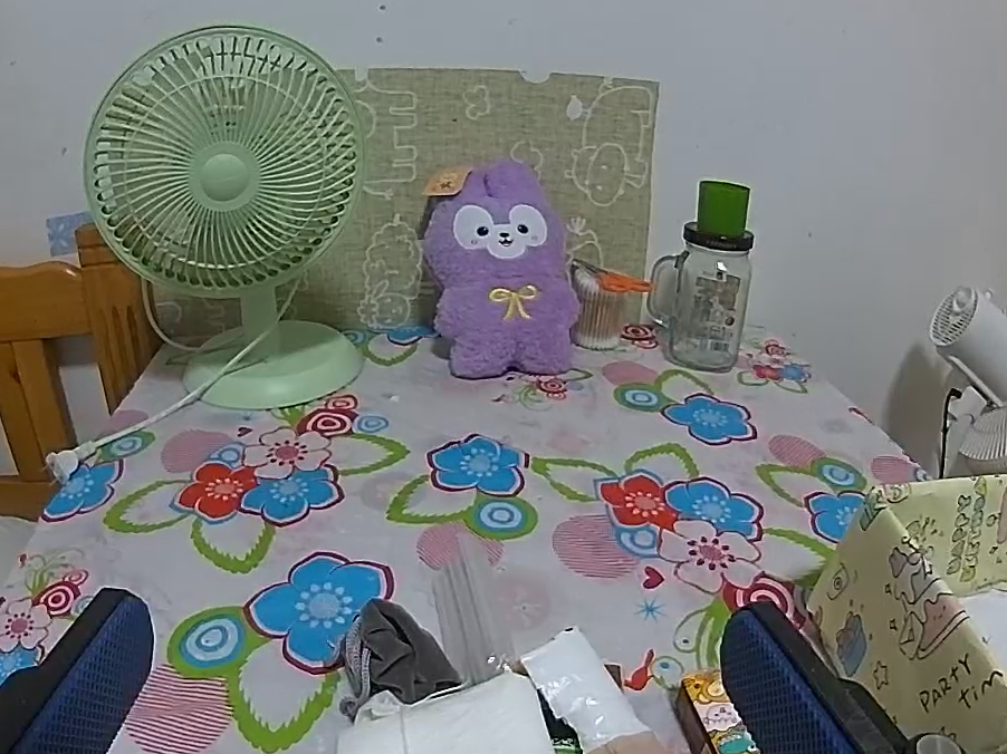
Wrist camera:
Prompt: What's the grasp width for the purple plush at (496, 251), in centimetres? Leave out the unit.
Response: 12

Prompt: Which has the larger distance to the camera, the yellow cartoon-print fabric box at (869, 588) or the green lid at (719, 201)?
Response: green lid

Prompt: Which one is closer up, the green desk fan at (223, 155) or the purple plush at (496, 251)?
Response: green desk fan

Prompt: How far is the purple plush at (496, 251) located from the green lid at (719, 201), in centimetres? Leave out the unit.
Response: 22

